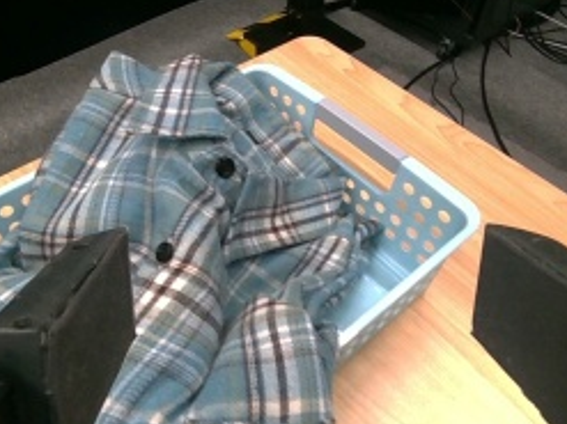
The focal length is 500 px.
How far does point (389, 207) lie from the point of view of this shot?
36.0 cm

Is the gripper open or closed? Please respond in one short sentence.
The gripper is open.

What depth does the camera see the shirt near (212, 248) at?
25.1 cm

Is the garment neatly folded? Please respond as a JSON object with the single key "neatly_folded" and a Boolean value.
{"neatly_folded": false}

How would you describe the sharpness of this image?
Somewhat soft and low-resolution

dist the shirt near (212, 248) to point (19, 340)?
19.0 cm

